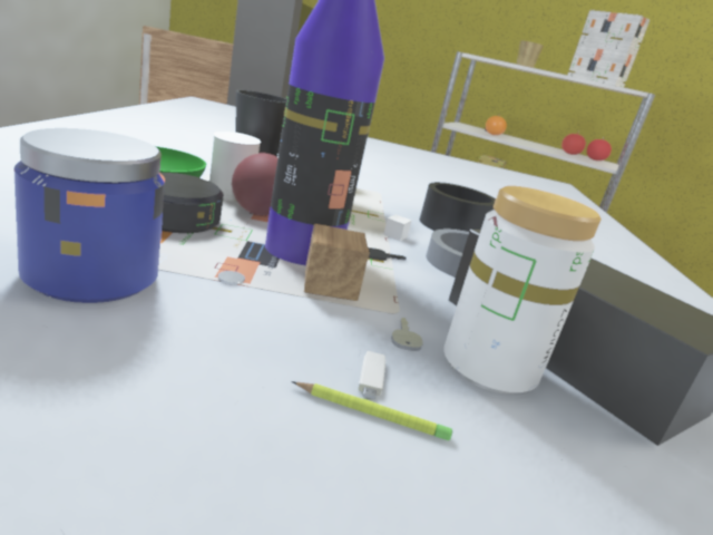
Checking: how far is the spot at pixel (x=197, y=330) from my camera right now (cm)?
The z-distance from the camera to the spot at pixel (x=197, y=330) is 34.7 centimeters.

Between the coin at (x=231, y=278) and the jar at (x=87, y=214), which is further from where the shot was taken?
Of the jar at (x=87, y=214) and the coin at (x=231, y=278), the one farther from the camera is the coin.

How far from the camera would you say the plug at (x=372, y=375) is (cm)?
The camera sees the plug at (x=372, y=375) at a depth of 33.1 centimeters.

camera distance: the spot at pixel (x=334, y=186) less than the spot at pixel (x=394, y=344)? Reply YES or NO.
NO

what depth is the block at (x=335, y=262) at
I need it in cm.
Looking through the camera, the block at (x=335, y=262) is about 41.7 centimeters away.

